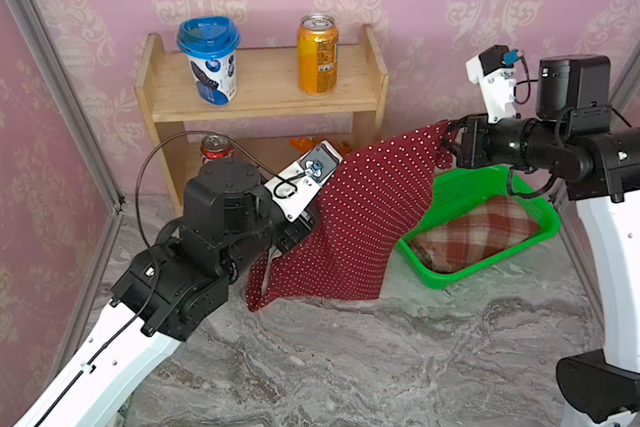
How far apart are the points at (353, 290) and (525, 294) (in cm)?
42.2
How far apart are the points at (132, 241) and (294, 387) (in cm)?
55.3
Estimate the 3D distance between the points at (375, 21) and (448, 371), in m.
0.704
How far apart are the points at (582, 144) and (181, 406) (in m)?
0.790
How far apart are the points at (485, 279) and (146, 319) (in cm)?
85.4
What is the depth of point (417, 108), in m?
1.042
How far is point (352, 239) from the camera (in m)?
0.747
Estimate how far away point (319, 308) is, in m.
1.017
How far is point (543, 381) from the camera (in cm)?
91.6
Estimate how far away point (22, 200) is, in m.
0.887
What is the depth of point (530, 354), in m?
0.953
